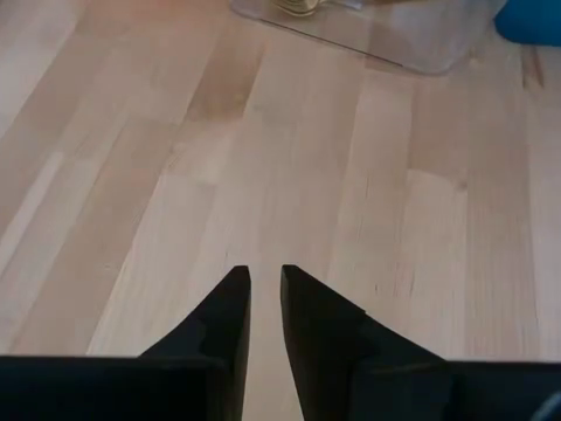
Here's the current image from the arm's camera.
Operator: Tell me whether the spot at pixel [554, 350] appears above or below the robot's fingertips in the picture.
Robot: below
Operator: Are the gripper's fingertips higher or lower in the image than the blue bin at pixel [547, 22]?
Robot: lower
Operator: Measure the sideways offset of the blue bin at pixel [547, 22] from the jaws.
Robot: 0.271 metres to the right
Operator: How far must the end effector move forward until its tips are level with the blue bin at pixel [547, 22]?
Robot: 0.273 metres
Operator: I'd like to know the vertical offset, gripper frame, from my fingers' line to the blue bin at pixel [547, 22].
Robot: 0.101 metres up
